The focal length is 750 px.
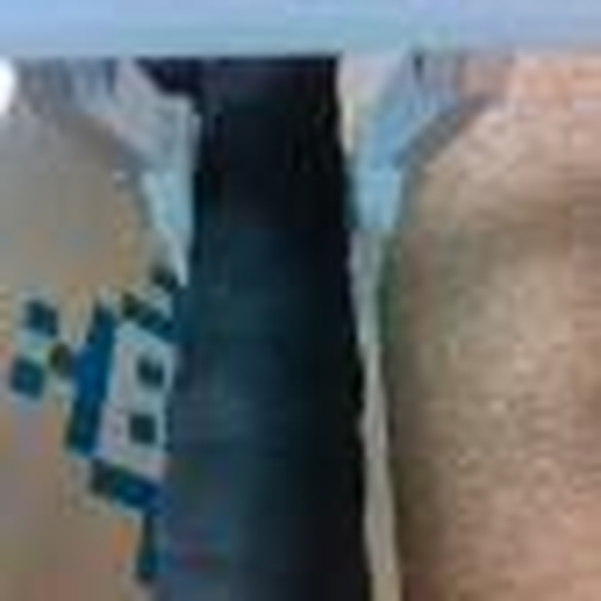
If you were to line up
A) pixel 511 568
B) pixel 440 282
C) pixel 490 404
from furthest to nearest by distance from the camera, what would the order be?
pixel 440 282, pixel 490 404, pixel 511 568

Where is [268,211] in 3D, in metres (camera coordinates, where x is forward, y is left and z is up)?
(0.146, 0.008, 0.018)

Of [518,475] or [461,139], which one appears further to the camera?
[461,139]

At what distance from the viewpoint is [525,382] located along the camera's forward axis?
258mm

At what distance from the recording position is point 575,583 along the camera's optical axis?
0.712ft

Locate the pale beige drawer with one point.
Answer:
[89, 397]

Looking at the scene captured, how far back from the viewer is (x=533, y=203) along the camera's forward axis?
29.3cm

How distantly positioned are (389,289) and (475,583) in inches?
4.95

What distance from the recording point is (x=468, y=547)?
244mm

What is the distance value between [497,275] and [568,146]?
0.06m

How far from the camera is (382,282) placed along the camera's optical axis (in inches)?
12.74

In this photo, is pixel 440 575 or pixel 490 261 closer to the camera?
pixel 440 575

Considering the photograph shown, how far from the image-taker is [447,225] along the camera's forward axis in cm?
31.6

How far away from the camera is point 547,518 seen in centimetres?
23.1

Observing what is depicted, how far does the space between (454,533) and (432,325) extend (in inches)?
3.21

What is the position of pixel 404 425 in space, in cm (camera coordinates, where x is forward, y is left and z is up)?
(28.2, -3.6, -4.6)

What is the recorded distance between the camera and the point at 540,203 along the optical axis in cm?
29.0

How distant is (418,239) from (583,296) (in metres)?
0.08

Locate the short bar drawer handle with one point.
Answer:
[275,361]
